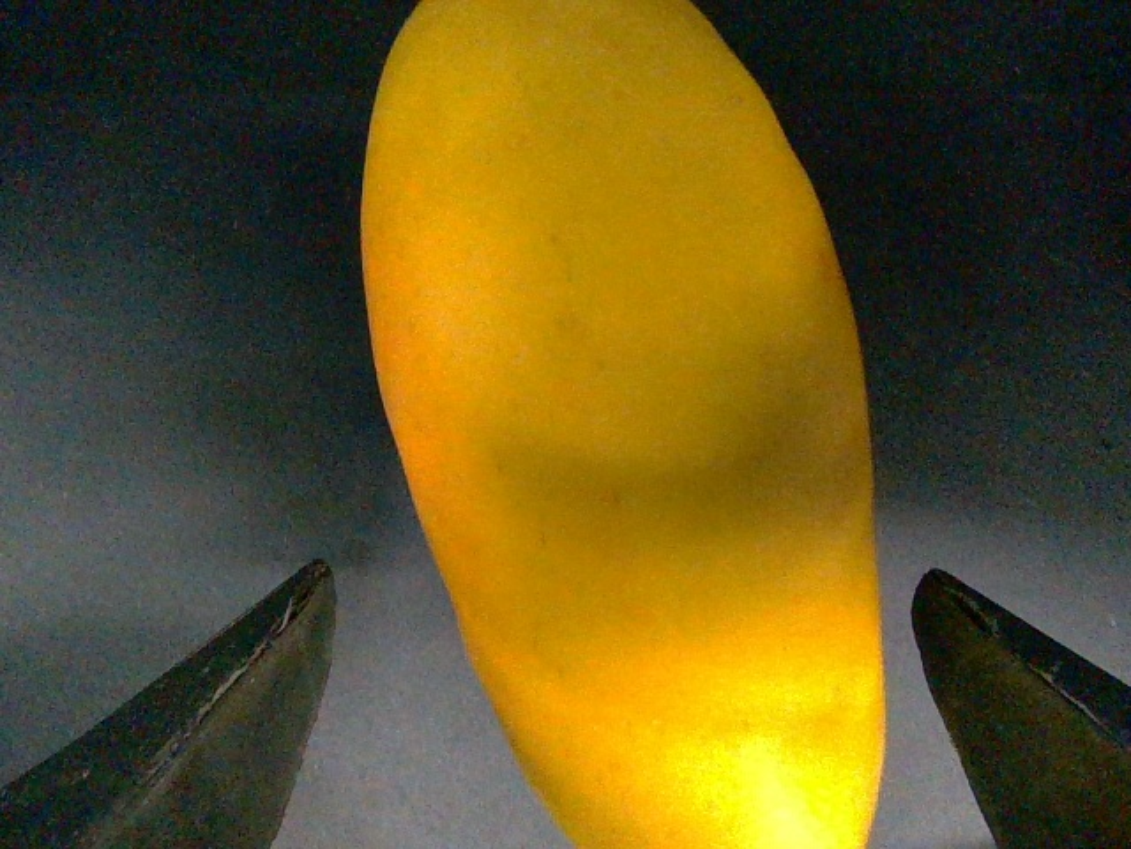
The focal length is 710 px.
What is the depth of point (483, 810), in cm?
12.8
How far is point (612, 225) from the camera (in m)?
0.066
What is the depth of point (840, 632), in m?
0.074
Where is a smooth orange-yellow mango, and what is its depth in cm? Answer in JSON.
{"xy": [619, 443], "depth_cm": 6.7}
